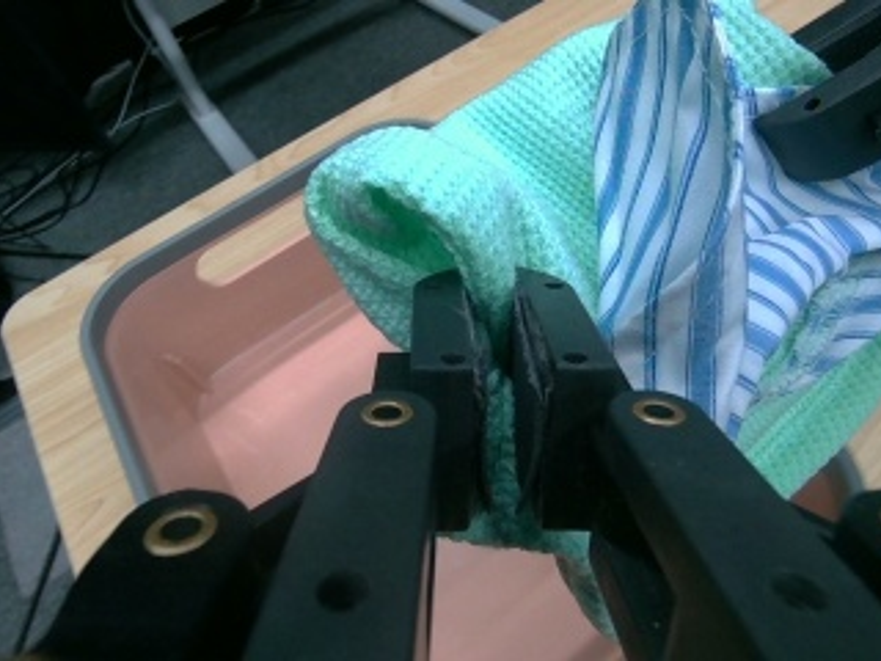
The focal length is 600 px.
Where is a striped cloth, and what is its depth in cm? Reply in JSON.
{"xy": [830, 268], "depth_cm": 12.7}
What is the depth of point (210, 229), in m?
0.286
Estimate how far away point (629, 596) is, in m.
0.071
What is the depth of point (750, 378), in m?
0.107
